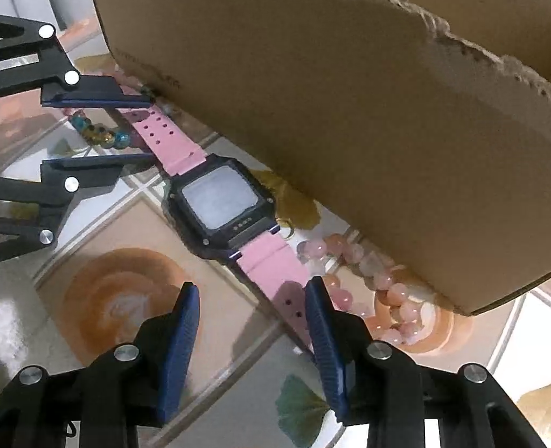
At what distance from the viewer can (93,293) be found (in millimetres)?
143

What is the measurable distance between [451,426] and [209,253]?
118mm

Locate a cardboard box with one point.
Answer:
[361,112]

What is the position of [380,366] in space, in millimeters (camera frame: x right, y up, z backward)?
(27, -37, -76)

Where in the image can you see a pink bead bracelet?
(361,279)

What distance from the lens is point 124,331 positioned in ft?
0.449

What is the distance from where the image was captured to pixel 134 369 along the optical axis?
72mm

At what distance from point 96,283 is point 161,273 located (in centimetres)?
3.6

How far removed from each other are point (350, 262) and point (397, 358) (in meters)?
0.083

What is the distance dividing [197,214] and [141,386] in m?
0.089

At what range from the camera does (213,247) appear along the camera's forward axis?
142 millimetres

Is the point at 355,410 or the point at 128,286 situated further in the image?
the point at 128,286

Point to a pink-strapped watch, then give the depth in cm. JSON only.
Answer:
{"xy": [221, 201], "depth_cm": 15.0}

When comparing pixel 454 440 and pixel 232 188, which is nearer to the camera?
pixel 454 440

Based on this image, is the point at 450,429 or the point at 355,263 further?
the point at 355,263

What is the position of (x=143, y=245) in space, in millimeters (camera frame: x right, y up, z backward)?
(-67, -12, -156)

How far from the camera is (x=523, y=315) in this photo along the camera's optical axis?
15.3 cm

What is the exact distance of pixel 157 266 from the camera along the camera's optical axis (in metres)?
0.152

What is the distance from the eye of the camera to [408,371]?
7.3 cm

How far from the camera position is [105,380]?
0.212 feet
